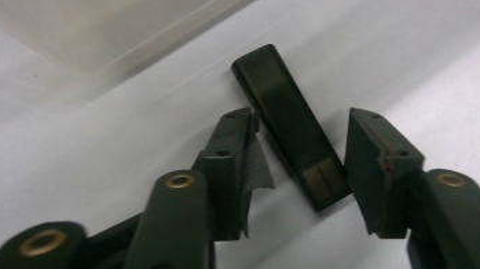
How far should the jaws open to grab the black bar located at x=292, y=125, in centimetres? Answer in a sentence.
The width of the black bar located at x=292, y=125 is 1.7 centimetres.
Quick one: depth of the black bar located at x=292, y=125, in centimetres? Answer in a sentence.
From the lens, the black bar located at x=292, y=125 is about 10.4 centimetres away.
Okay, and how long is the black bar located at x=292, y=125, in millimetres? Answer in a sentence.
The object referred to as the black bar located at x=292, y=125 is roughly 61 millimetres long.
